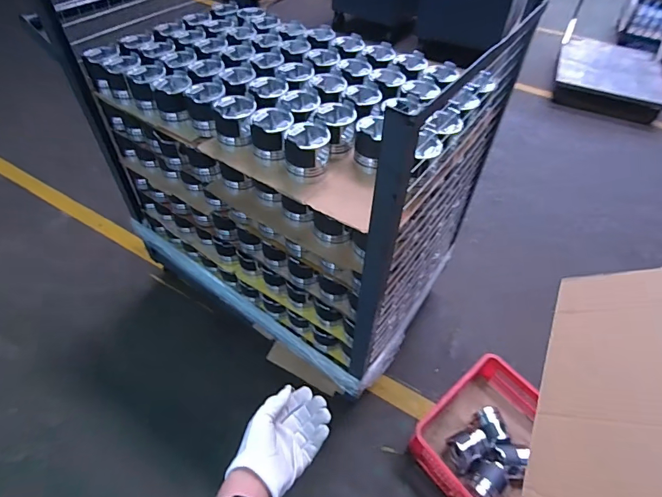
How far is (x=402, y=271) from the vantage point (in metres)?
1.02

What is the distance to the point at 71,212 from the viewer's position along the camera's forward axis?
214.4cm

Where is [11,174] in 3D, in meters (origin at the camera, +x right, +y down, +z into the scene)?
(-1.814, -0.424, 2.315)

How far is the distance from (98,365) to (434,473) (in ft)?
4.26

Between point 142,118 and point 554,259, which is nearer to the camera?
point 142,118

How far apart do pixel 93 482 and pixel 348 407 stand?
34.40 inches

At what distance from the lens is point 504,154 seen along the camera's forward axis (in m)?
2.34

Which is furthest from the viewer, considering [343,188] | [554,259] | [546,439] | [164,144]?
[554,259]

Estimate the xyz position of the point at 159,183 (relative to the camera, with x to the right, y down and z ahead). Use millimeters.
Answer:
(-543, -208, 1288)

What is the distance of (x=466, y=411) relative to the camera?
144.6 cm

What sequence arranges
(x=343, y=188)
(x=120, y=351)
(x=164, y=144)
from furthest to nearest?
(x=120, y=351) > (x=164, y=144) > (x=343, y=188)

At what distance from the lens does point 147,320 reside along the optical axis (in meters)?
1.77

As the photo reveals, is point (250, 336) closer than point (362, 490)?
No

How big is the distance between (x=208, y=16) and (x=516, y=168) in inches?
69.40

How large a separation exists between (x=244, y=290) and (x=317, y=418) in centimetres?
85.2

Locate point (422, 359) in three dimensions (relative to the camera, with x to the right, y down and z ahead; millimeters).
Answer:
(346, 412, 1576)

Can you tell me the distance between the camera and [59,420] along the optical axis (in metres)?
1.48

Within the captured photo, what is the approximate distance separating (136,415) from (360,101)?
1.38 metres

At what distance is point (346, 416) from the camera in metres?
1.44

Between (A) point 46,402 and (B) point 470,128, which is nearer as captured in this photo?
(B) point 470,128

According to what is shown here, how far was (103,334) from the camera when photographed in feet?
5.64

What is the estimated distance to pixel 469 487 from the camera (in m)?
1.23

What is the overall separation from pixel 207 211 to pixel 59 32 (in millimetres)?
592
